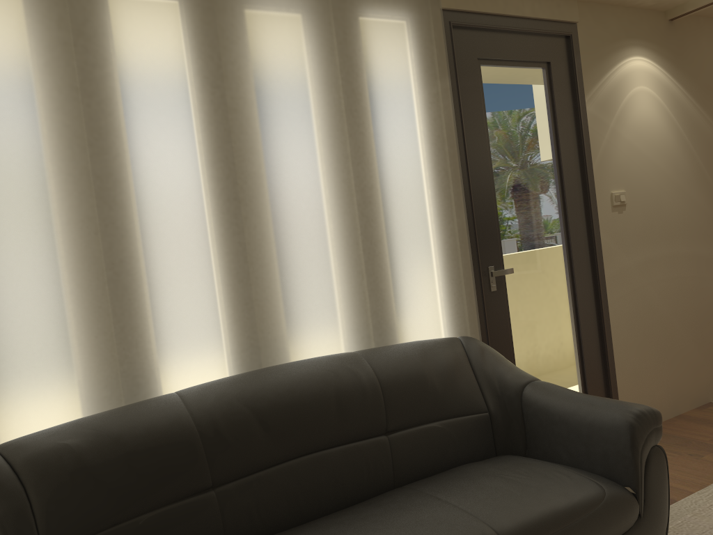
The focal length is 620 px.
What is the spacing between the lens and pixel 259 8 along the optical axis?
2.59 metres

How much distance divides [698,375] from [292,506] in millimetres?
3187

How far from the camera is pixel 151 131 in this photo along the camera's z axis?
2351mm

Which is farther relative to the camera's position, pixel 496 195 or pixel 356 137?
pixel 496 195

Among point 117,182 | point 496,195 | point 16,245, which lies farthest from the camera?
point 496,195

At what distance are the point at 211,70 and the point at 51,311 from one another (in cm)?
111

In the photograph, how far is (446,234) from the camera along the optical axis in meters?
3.05

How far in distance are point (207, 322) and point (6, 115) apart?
3.31 ft

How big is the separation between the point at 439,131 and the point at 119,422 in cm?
197

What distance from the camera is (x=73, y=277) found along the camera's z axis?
7.22ft

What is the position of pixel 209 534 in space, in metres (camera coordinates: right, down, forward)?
(-0.46, 0.85, 1.96)

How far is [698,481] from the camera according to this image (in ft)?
9.81

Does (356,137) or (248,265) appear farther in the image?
(356,137)

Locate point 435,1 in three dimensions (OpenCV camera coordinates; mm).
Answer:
(392, -1316, 3060)

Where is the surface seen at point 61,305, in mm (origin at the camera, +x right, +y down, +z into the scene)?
(-1040, 134, 2179)

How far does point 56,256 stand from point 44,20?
0.83 m

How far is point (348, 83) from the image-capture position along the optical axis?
279cm

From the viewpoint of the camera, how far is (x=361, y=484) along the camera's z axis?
2239 mm

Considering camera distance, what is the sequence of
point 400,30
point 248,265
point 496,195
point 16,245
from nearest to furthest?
point 16,245 → point 248,265 → point 400,30 → point 496,195

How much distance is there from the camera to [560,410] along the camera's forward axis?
2411 mm

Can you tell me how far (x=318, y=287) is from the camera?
8.81ft

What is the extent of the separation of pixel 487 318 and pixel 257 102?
1.58m
